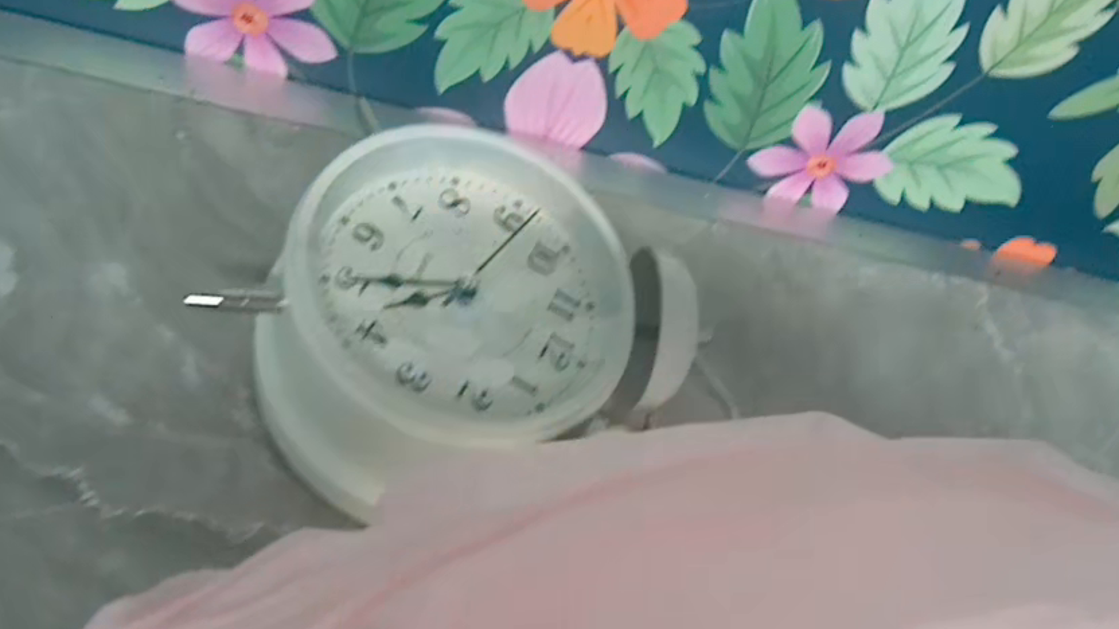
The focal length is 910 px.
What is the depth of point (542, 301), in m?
0.274
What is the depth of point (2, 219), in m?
0.281
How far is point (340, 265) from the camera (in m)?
0.253
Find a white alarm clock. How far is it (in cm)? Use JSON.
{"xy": [452, 331], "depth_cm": 25.9}
